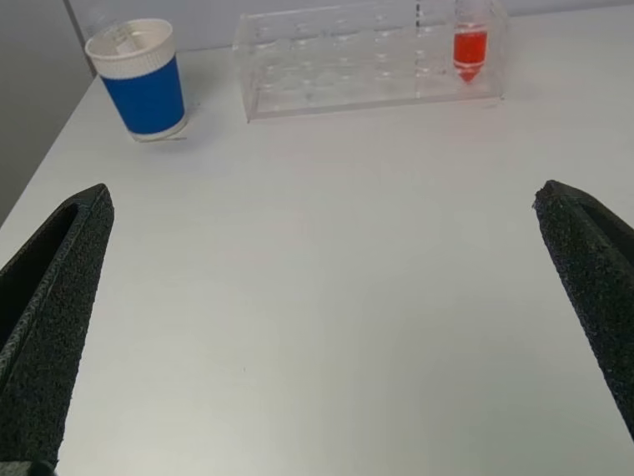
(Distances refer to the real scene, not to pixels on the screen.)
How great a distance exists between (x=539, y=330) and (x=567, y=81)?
0.285 metres

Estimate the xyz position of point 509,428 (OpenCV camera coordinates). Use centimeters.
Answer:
(9.4, 9.3, 27.2)

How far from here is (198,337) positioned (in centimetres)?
32.8

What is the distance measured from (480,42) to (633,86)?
0.140 meters

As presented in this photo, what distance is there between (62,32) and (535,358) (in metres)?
0.646

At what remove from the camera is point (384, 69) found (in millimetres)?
502

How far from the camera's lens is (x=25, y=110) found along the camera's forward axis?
757 millimetres

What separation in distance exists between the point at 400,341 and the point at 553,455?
92 mm

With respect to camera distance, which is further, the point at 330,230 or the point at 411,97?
the point at 411,97

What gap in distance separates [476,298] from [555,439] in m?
0.089

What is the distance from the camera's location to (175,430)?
0.287 meters

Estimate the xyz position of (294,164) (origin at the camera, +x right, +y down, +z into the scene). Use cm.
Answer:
(-2.0, -6.1, 44.4)

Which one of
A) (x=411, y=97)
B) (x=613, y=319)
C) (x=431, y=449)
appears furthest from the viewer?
(x=411, y=97)

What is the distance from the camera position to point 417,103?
490 mm

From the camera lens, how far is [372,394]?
0.292m

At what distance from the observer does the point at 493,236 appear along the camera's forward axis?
36.3 centimetres

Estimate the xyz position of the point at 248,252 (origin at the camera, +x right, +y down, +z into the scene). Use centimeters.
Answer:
(-4.9, 1.0, 37.6)

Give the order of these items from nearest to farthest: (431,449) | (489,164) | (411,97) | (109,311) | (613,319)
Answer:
(613,319) → (431,449) → (109,311) → (489,164) → (411,97)

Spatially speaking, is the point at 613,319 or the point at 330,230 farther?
the point at 330,230

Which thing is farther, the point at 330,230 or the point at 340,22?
the point at 340,22

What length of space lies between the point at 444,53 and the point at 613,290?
0.443m

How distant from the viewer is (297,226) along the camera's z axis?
1.275 ft

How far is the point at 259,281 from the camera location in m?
0.355
